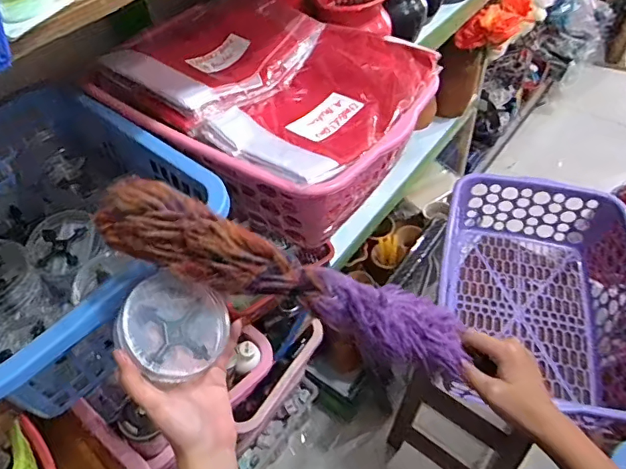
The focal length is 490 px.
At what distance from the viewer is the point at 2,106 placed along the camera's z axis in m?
0.696

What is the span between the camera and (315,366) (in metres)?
1.486

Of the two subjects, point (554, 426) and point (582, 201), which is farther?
point (582, 201)

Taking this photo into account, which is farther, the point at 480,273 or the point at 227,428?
the point at 480,273

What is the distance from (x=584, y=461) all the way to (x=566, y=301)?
561mm

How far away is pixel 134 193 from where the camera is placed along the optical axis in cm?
38.6

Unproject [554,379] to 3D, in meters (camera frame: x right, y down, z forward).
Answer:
(0.420, 0.250, 0.877)

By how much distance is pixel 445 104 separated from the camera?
140.7 centimetres

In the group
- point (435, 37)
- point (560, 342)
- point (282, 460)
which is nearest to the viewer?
point (560, 342)

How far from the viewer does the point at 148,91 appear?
61.6 centimetres

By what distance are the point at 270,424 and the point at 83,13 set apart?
1273 mm

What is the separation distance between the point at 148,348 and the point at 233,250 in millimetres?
105

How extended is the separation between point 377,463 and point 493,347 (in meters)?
1.123

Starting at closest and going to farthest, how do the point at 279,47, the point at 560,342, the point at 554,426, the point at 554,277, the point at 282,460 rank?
the point at 554,426 → the point at 279,47 → the point at 560,342 → the point at 554,277 → the point at 282,460

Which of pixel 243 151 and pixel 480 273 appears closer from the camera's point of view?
pixel 243 151

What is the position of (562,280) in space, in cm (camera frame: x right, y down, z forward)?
(50.1, 9.1, 100.3)

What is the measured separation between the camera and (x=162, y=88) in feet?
2.014

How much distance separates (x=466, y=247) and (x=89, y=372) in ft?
2.576

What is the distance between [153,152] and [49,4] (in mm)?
230

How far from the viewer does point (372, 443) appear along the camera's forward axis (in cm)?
147.6

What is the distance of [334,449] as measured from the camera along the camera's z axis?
4.904ft

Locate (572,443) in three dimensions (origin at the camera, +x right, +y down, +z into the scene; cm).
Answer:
(24.0, 19.2, 46.8)

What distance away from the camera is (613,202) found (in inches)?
36.36
